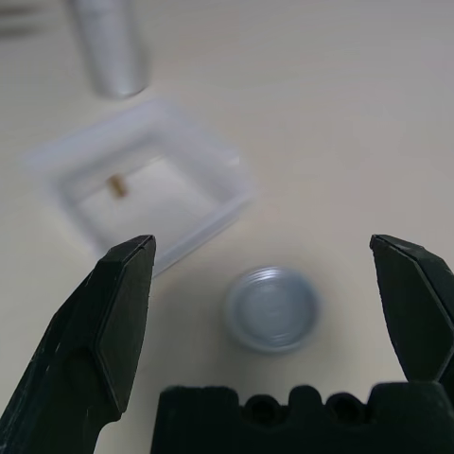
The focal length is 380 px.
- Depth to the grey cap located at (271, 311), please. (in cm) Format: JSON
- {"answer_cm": 20.6}
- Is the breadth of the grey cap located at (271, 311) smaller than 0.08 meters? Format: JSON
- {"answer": true}
